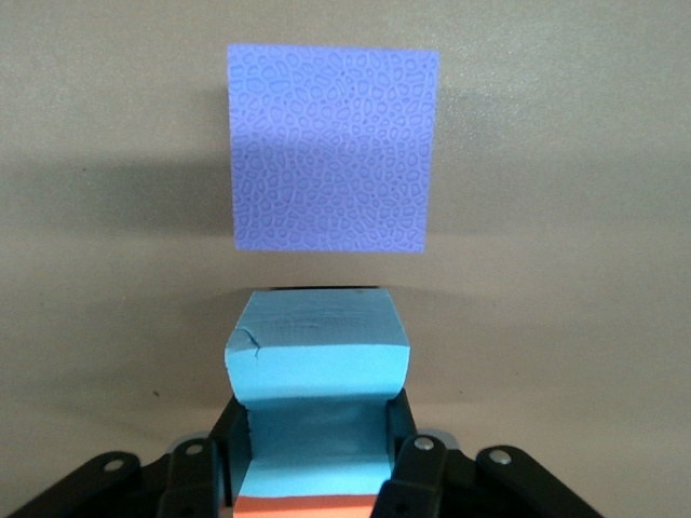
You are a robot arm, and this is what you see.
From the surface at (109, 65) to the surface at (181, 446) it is 15cm.
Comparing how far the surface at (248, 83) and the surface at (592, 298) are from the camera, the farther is the surface at (592, 298).
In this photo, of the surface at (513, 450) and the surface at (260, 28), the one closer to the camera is the surface at (513, 450).
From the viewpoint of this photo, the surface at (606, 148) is 18cm away.
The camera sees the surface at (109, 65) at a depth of 16cm.
